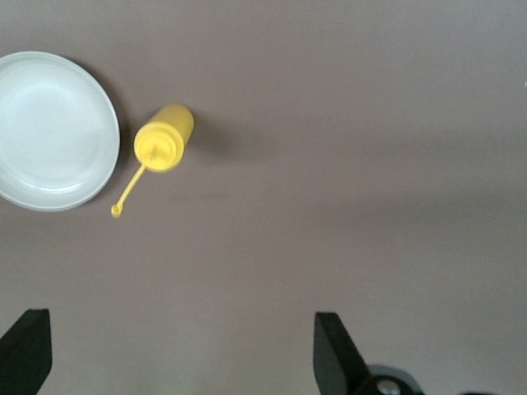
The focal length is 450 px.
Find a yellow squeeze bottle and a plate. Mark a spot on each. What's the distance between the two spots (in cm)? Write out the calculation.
Yellow squeeze bottle: pixel (162, 138), depth ≈ 42.1 cm
Plate: pixel (41, 130), depth ≈ 57.3 cm
Difference across the image ≈ 17.4 cm
Depth difference = 57.3 - 42.1 = 15.2 cm
Total distance = √(difference across the image² + depth difference²) = √(17.4² + 15.2²) = 23.1 cm
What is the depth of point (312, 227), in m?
0.594
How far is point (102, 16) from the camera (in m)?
0.538
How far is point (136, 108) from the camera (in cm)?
56.4
